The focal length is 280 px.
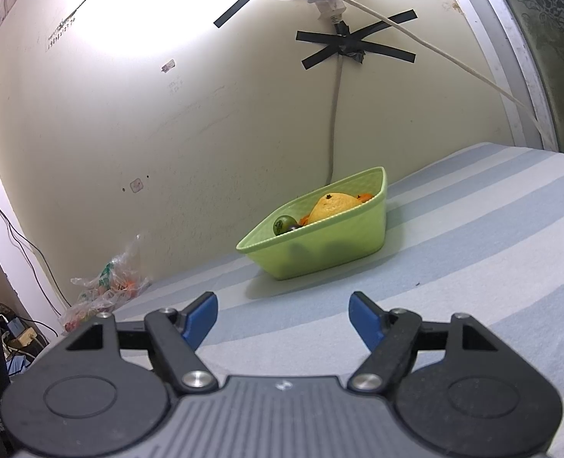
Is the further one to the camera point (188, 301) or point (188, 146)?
point (188, 146)

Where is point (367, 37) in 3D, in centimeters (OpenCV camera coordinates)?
(14.8, -33.1, 40.0)

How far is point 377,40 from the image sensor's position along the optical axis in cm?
39.9

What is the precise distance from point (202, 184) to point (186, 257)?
170 millimetres

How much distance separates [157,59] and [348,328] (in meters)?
0.571

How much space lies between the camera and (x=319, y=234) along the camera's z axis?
263mm

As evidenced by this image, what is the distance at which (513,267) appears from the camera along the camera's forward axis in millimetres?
145

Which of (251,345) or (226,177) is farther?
(226,177)

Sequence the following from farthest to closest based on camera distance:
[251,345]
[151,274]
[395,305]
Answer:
[151,274] → [251,345] → [395,305]

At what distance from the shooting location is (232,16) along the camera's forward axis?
1.365 ft

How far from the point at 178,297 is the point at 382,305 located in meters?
0.352

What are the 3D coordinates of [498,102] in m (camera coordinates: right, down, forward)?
(0.417, -0.242, 0.392)

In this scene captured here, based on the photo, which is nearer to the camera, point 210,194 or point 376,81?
point 376,81

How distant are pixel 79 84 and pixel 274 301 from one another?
67.2cm

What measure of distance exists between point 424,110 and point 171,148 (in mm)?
483

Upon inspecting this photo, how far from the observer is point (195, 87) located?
47.4cm

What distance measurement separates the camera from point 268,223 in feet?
1.307

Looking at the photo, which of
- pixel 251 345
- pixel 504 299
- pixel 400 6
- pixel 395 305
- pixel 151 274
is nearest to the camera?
pixel 504 299

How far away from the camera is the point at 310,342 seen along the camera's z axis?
19.6 centimetres

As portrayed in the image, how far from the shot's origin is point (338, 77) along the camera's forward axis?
435 mm

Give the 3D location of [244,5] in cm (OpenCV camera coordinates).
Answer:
(-6.9, -41.1, 40.5)

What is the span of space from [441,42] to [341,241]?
0.435 m

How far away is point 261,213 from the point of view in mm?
543
